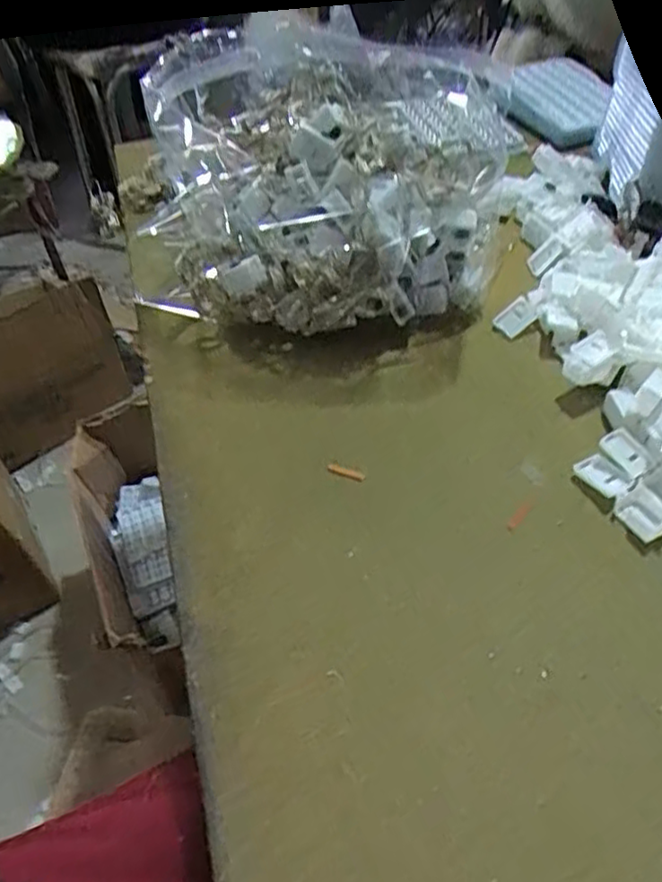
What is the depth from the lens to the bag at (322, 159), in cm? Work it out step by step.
Opposite edges: (139, 229), (499, 229)
True span parallel to the image plane ≈ 24.3 cm
Span in the image = 499 - 139 = 360 px
Focal length ≈ 680 px
Distance = focal length · true span / span in the image = 680 · 24.3 / 360 = 45.9 cm
